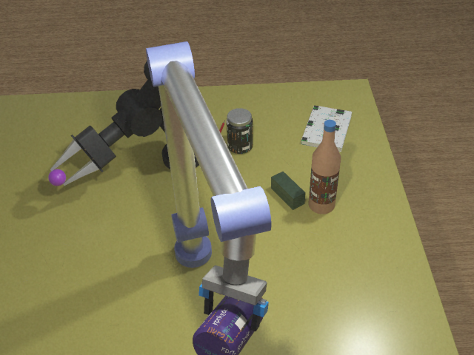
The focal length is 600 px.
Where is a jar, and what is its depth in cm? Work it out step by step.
Pixel: (239, 131)
Edge pixels: (238, 108), (241, 153)
Apparent size = sqrt((241 - 238)**2 + (153 - 108)**2) = 45 px
Real size ~ 14.1 cm
Distance = focal length * real size / apparent size = 600 * 14.1 / 45 = 188.0 cm
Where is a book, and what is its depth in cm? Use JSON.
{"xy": [317, 126], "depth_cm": 194.4}
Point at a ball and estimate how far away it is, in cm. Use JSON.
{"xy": [57, 177], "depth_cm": 163.3}
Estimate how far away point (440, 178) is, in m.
2.88
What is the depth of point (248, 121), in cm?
180.4
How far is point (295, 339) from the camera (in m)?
1.42
